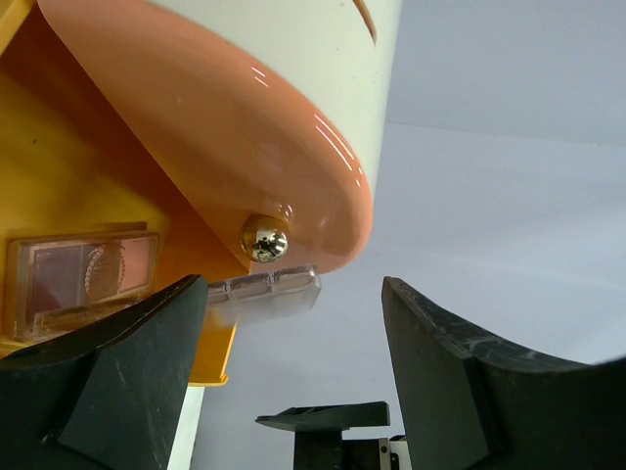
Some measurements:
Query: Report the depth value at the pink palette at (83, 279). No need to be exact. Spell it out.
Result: Two hundred eight millimetres.
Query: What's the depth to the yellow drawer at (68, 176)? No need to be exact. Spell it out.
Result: One hundred ninety-six millimetres.
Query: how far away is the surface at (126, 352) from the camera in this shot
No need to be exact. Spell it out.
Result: Eighty-six millimetres.
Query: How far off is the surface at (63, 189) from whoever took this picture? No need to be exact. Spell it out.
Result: One hundred ninety-three millimetres.
